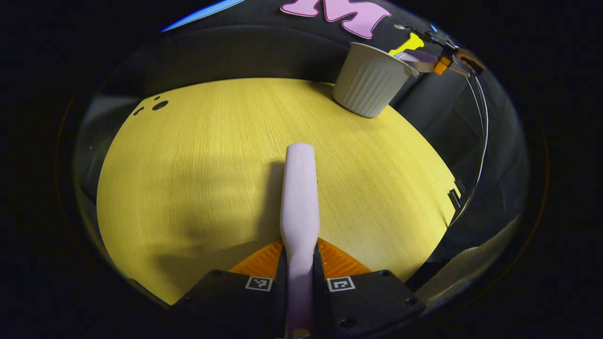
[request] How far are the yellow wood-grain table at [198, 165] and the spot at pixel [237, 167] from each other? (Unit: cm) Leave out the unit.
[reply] 5.2
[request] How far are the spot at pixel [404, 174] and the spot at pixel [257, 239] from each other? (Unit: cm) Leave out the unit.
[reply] 27.2
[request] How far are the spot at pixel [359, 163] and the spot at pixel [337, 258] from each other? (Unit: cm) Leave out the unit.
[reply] 16.9
